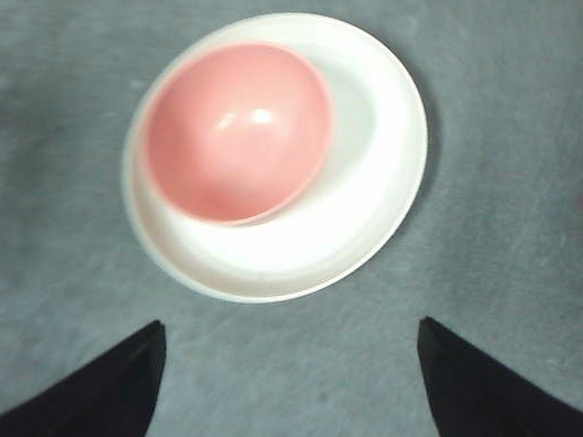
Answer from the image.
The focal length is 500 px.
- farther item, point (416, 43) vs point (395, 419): Point (416, 43)
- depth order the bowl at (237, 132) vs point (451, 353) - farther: The bowl at (237, 132)
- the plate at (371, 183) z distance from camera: 0.338 meters
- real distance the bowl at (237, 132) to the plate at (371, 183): 0.108 meters
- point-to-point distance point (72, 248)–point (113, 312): 0.063 meters
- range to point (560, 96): 0.329 meters
